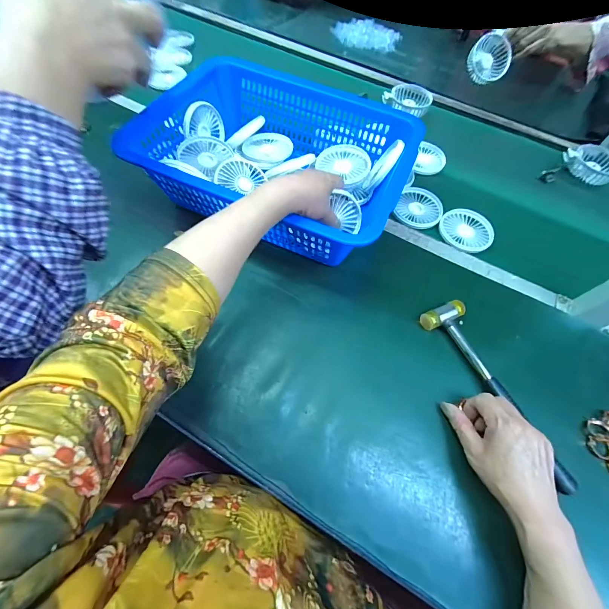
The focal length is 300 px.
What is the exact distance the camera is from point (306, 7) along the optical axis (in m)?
0.890

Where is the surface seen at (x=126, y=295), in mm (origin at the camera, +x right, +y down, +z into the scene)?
(-141, -7, 238)

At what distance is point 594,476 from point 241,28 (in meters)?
1.173

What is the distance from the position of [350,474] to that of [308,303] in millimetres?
218

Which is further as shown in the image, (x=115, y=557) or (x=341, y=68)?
(x=341, y=68)

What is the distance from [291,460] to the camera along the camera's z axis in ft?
1.107

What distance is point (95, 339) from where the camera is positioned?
0.662 feet

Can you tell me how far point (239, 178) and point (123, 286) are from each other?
0.296 metres

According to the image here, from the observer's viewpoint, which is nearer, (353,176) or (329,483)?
(329,483)

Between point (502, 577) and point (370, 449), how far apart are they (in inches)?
6.51

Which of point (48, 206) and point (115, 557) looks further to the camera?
point (48, 206)

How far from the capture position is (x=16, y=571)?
123 millimetres

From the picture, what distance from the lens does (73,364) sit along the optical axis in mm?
188

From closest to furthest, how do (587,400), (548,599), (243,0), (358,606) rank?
1. (358,606)
2. (548,599)
3. (587,400)
4. (243,0)

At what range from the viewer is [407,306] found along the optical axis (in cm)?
42.9

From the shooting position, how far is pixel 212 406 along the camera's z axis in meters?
0.364

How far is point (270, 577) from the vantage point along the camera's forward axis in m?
0.199

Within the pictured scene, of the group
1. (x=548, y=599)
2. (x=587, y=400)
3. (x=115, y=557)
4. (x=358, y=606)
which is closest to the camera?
(x=115, y=557)

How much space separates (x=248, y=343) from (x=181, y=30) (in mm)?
831

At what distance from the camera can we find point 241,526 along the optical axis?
225 mm

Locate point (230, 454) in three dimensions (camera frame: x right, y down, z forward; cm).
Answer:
(-8.4, 17.0, 34.2)

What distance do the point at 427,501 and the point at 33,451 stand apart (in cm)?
35.1

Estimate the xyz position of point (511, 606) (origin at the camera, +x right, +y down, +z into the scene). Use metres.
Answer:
(0.197, 0.287, 0.286)
